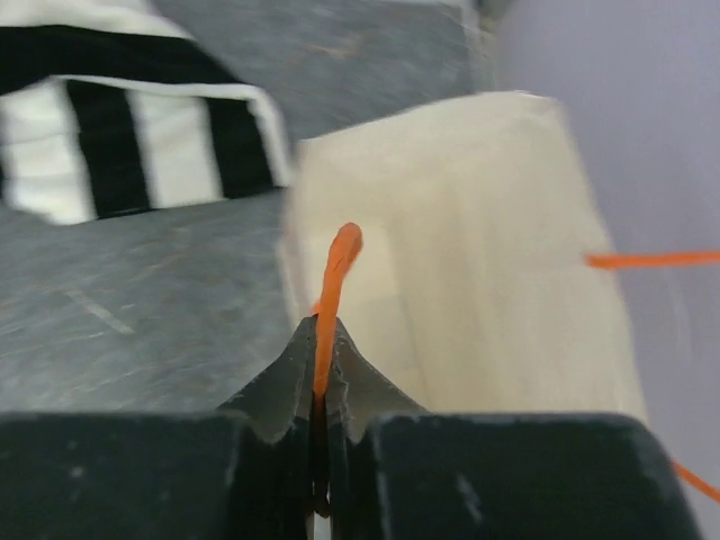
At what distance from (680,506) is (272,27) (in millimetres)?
517

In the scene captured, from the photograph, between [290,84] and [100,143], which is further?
[290,84]

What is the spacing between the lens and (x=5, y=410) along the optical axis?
379mm

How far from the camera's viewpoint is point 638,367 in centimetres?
37.6

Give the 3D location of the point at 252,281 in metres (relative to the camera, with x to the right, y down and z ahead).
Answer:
(-0.099, 0.011, 0.440)

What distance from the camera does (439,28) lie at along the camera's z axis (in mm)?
515

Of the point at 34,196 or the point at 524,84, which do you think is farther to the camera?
the point at 524,84

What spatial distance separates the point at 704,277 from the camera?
1.065 feet

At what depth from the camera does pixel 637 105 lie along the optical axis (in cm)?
37.3

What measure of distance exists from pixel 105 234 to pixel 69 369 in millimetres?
119

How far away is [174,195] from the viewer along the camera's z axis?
1.388 ft

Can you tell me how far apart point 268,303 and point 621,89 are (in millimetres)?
335

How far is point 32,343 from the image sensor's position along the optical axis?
389 mm

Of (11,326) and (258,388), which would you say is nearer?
(258,388)

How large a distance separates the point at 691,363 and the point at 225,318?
353 millimetres

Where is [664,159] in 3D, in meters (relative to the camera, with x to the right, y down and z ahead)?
(0.211, -0.077, 0.352)

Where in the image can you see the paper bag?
[459,258]

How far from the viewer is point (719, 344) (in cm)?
31.7
